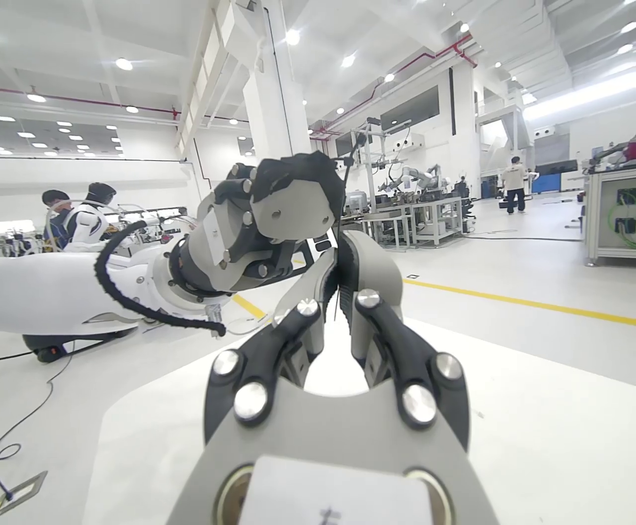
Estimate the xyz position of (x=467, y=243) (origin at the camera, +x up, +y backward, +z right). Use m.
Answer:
(0.029, -3.610, 2.129)

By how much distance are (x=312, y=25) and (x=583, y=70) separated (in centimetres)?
575.0

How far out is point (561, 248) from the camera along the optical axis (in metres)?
2.843

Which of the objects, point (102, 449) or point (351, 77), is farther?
point (351, 77)

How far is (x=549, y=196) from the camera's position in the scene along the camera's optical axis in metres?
5.491

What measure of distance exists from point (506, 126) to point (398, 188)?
11.847ft

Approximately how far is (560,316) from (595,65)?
646.4 centimetres

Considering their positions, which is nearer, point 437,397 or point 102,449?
point 437,397

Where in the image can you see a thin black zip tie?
(336, 308)

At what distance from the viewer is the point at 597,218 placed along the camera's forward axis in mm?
2174

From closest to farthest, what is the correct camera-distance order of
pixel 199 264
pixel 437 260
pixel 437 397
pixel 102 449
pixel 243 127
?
pixel 437 397
pixel 199 264
pixel 102 449
pixel 437 260
pixel 243 127

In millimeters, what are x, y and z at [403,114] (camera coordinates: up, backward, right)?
(3624, -6110, 1829)

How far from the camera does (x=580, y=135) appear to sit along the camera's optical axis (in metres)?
4.887

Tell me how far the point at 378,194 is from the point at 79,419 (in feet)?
14.391

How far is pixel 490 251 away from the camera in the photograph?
3091 millimetres

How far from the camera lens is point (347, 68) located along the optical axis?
4706mm

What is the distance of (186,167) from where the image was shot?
6.141 m

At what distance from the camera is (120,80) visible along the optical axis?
14.204 ft
